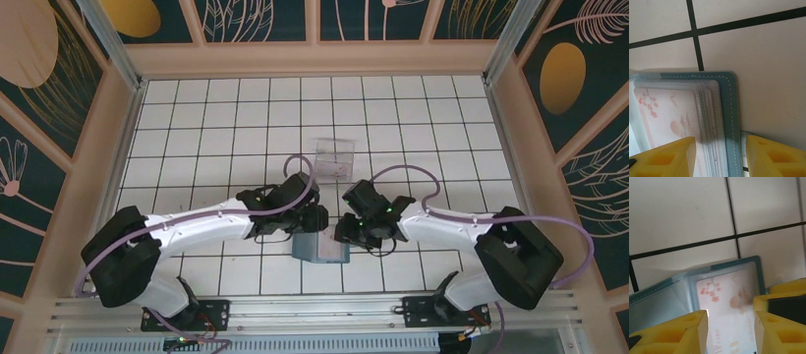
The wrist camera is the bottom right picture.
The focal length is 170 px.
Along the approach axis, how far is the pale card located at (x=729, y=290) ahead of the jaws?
approximately 6.9 cm

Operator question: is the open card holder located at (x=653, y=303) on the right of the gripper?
no

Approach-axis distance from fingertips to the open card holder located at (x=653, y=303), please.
approximately 3.6 cm

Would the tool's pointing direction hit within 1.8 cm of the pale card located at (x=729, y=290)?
no

